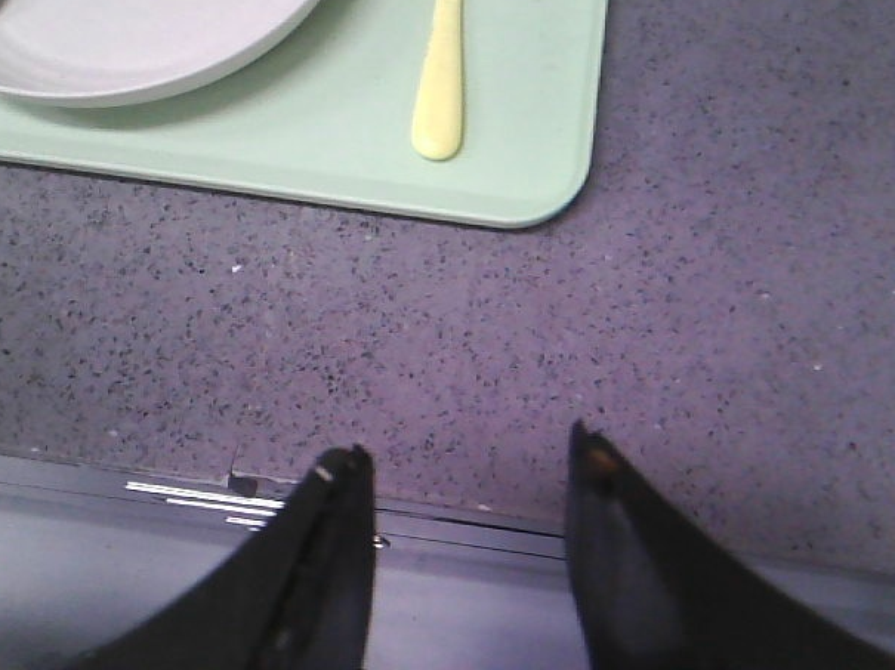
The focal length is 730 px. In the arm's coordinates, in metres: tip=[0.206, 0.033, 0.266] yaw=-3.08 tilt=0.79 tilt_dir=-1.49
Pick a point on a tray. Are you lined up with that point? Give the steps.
Tray: pixel (306, 123)
Where the gripper would land if lowered vertically: (482, 570)
Offset right in the picture ≈ -0.073 m
Offset up in the picture ≈ 0.189 m
Picture right, in the arm's axes = (cos(yaw), sin(yaw)) = (cos(-3.08), sin(-3.08)) = (-0.998, -0.062)
Picture up, in the arm's axes = (-sin(yaw), cos(yaw)) = (0.062, -0.998)
Move = offset right · picture right + offset up · picture up = -0.073 · (-0.998, -0.062) + 0.189 · (0.062, -0.998) = (0.085, -0.184) m
Target = tip + move = (0.206, 0.033) + (0.085, -0.184) = (0.291, -0.151) m
Distance to move = √(0.085² + (-0.184)²) = 0.203 m
Lined up (within 0.02 m)? 0.203 ≥ 0.02, so no
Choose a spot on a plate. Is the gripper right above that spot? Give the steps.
Plate: pixel (80, 33)
Where the gripper would land if lowered vertically: (482, 570)
Offset right in the picture ≈ -0.181 m
Offset up in the picture ≈ 0.242 m
Picture right, in the arm's axes = (cos(yaw), sin(yaw)) = (cos(-3.08), sin(-3.08)) = (-0.998, -0.062)
Picture up, in the arm's axes = (-sin(yaw), cos(yaw)) = (0.062, -0.998)
Move = offset right · picture right + offset up · picture up = -0.181 · (-0.998, -0.062) + 0.242 · (0.062, -0.998) = (0.196, -0.230) m
Target = tip + move = (0.206, 0.033) + (0.196, -0.230) = (0.402, -0.197) m
Distance to move = √(0.196² + (-0.230)²) = 0.302 m
Lined up (within 0.02 m)? 0.302 ≥ 0.02, so no
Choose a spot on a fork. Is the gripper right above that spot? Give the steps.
Fork: pixel (435, 123)
Where the gripper would land if lowered vertically: (482, 570)
Offset right in the picture ≈ -0.014 m
Offset up in the picture ≈ 0.184 m
Picture right, in the arm's axes = (cos(yaw), sin(yaw)) = (cos(-3.08), sin(-3.08)) = (-0.998, -0.062)
Picture up, in the arm's axes = (-sin(yaw), cos(yaw)) = (0.062, -0.998)
Move = offset right · picture right + offset up · picture up = -0.014 · (-0.998, -0.062) + 0.184 · (0.062, -0.998) = (0.025, -0.183) m
Target = tip + move = (0.206, 0.033) + (0.025, -0.183) = (0.231, -0.150) m
Distance to move = √(0.025² + (-0.183)²) = 0.185 m
Lined up (within 0.02 m)? 0.185 ≥ 0.02, so no
